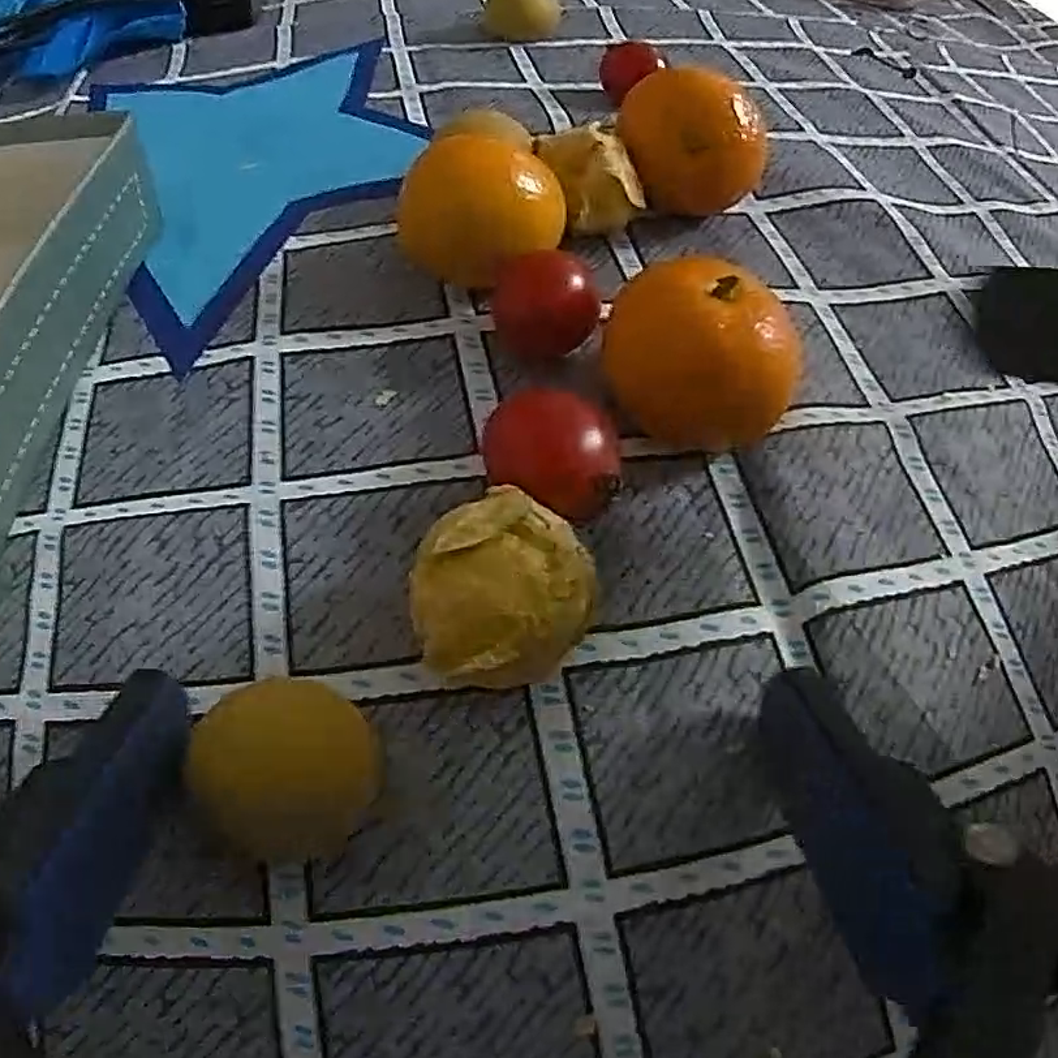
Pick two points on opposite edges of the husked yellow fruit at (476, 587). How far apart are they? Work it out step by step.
Real size ≈ 2.7 cm
Opposite edges: (408, 587), (598, 587)
Size in pixels = 598 - 408 = 190 px
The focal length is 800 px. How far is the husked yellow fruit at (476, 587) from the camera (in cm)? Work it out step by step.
Depth = focal length × real size / size in pixels = 800 × 2.7 / 190 = 11.4 cm
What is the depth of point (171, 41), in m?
0.28
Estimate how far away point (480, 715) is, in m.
0.12
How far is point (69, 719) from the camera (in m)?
0.12
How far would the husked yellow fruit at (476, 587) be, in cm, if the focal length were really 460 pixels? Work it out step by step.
Depth = focal length × real size / size in pixels = 460 × 2.7 / 190 = 6.5 cm
